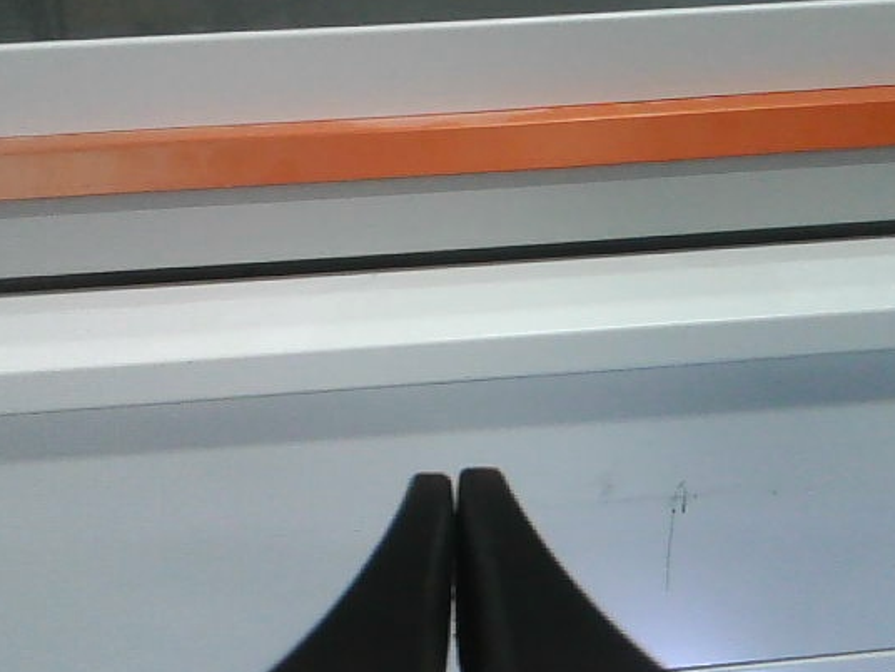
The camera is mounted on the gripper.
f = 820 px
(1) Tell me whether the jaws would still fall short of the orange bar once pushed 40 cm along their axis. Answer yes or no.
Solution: No
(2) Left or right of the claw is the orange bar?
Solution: Left
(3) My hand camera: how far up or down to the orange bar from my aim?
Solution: 1.1 cm up
